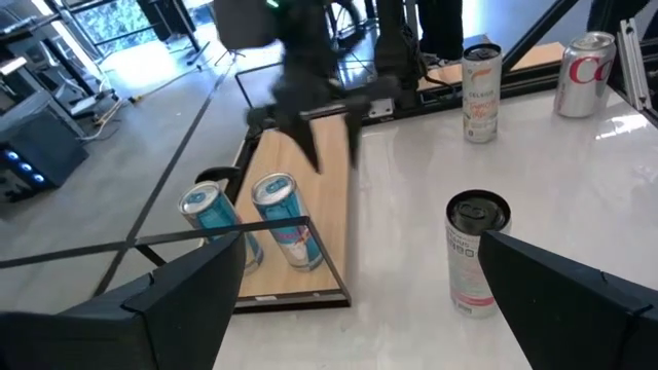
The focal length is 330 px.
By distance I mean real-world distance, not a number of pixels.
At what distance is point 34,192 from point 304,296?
11.382ft

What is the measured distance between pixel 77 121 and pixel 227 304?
14.128 feet

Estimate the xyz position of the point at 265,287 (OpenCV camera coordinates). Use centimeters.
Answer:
(-8.8, 13.2, 44.0)

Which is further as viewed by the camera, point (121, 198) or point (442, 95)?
point (121, 198)

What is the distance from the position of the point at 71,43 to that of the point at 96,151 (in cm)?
136.7

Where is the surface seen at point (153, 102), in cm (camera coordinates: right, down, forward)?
(-195.4, -93.6, 362.0)

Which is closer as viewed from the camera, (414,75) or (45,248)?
(414,75)

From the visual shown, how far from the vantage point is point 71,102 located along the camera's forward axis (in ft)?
11.532

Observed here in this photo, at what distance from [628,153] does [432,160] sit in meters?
0.282

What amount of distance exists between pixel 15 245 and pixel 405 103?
2.927 m

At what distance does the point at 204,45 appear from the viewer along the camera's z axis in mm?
4381

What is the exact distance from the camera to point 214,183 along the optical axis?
409 mm

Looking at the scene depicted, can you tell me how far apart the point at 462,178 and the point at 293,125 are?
0.312 m

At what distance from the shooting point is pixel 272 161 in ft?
2.129

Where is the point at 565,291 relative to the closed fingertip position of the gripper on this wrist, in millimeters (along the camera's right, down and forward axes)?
(41, 4, -38)

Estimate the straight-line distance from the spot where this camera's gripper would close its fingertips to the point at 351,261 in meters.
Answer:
0.390

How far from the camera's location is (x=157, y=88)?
12.567 ft

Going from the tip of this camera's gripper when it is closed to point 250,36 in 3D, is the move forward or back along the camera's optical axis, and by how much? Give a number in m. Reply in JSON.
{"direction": "forward", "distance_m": 0.170}

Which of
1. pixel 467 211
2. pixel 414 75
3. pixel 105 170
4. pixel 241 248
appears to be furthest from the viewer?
pixel 105 170

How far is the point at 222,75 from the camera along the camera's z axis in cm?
367.1

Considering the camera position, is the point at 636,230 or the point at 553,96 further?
the point at 553,96

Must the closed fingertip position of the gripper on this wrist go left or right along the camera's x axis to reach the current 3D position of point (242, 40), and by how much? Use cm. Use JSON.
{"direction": "left", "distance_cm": 8.6}

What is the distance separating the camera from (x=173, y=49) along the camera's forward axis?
4361 millimetres

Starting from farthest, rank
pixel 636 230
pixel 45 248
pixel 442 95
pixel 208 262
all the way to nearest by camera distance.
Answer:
pixel 45 248, pixel 442 95, pixel 636 230, pixel 208 262

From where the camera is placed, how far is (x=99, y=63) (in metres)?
3.709

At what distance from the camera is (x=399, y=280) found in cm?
44.7

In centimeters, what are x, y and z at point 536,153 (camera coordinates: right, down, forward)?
(33.4, -5.6, 54.0)
